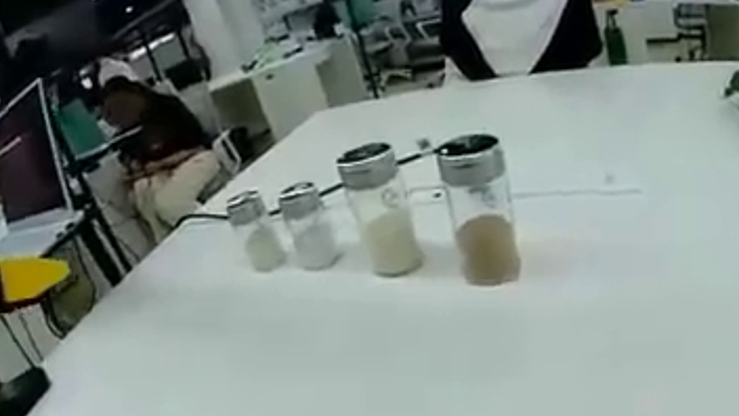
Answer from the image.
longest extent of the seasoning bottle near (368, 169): 5.1 inches
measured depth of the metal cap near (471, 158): 13.0 inches
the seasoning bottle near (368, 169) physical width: 2.1 inches
